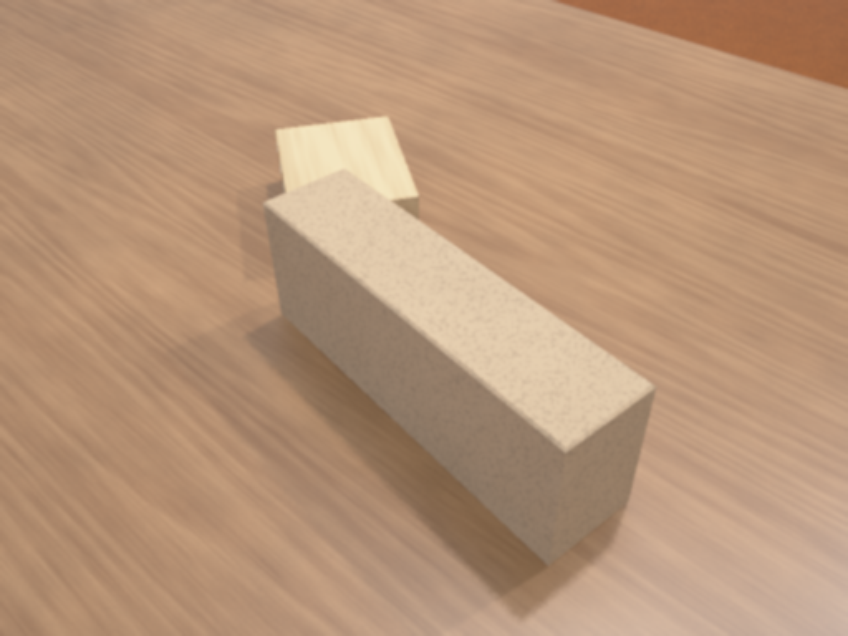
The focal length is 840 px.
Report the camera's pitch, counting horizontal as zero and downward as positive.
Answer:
42 degrees
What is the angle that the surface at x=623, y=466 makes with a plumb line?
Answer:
0 degrees
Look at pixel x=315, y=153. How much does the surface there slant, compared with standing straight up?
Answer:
90 degrees
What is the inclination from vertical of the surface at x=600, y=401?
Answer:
90 degrees
